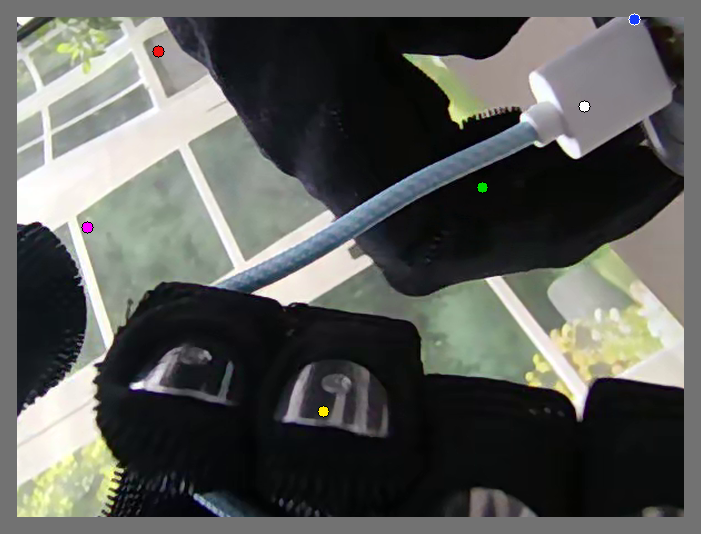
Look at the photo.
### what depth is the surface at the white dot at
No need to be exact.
11 cm

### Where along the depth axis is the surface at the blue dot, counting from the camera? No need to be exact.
10 cm

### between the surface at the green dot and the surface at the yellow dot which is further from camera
the surface at the green dot

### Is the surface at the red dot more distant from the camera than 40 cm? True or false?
true

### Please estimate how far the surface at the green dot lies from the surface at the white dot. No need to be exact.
3 cm

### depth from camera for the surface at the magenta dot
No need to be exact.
78 cm

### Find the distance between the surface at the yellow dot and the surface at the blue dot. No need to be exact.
9 cm

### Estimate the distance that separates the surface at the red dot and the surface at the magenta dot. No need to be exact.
30 cm

